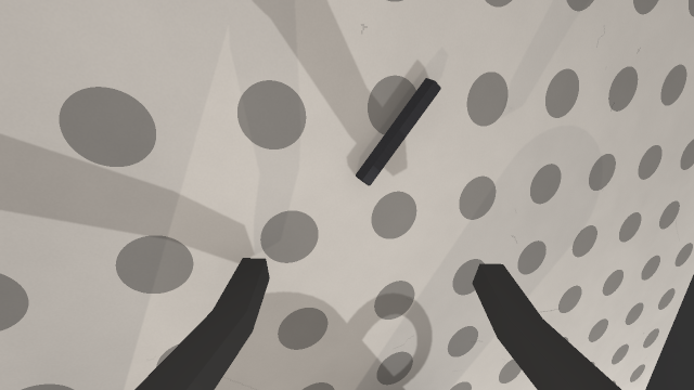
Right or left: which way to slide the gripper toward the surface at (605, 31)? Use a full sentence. The surface at (605, 31) lies to the gripper's right.
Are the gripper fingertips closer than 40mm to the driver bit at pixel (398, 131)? No.
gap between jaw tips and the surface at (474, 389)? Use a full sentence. The distance from the fingertips to the surface at (474, 389) is 178mm.
